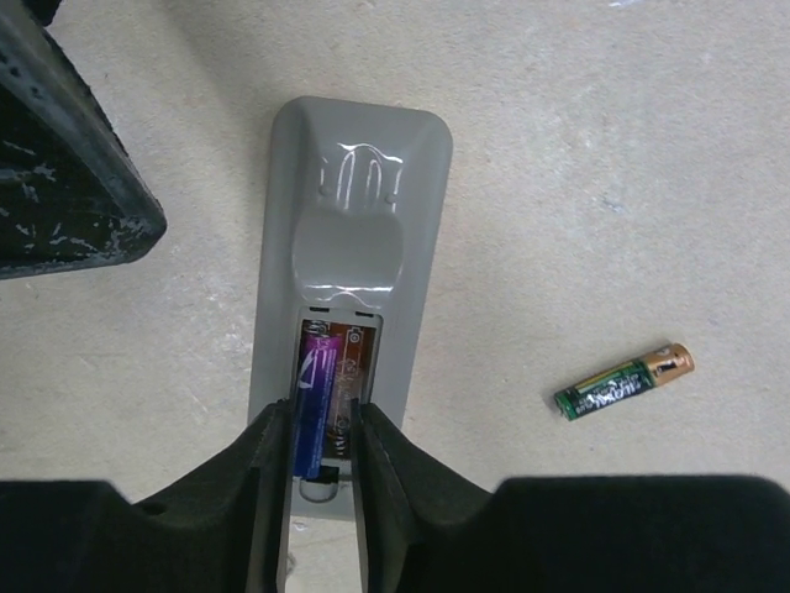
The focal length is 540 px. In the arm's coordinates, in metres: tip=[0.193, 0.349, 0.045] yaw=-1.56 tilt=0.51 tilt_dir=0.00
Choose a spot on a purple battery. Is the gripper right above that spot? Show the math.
Purple battery: pixel (321, 349)
Spot straight below the gripper: (322, 384)
Gap right in the image ≈ 0.000 m
Gap up in the image ≈ 0.010 m
Image right, in the arm's axes = (cos(yaw), sin(yaw)) = (cos(-1.56), sin(-1.56)) = (0.011, -1.000)
Image up, in the arm's axes = (-sin(yaw), cos(yaw)) = (1.000, 0.011)
Move = gap right × image right + gap up × image up = 0.000 × (0.011, -1.000) + 0.010 × (1.000, 0.011) = (0.010, 0.000) m
New position = tip + move = (0.193, 0.349) + (0.010, 0.000) = (0.203, 0.349) m
Length of the move = √(0.010² + 0.000²) = 0.010 m
Lined up (within 0.02 m)? 0.010 < 0.02, so yes
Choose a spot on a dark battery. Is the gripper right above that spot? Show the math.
Dark battery: pixel (659, 367)
Spot straight below the gripper: (322, 384)
Gap right in the image ≈ 0.108 m
Gap up in the image ≈ -0.001 m
Image right, in the arm's axes = (cos(yaw), sin(yaw)) = (cos(-1.56), sin(-1.56)) = (0.011, -1.000)
Image up, in the arm's axes = (-sin(yaw), cos(yaw)) = (1.000, 0.011)
Move = gap right × image right + gap up × image up = 0.108 × (0.011, -1.000) + (-0.001) × (1.000, 0.011) = (0.000, -0.108) m
New position = tip + move = (0.193, 0.349) + (0.000, -0.108) = (0.193, 0.241) m
Length of the move = √(0.000² + (-0.108)²) = 0.108 m
Lined up (within 0.02 m)? 0.108 ≥ 0.02, so no
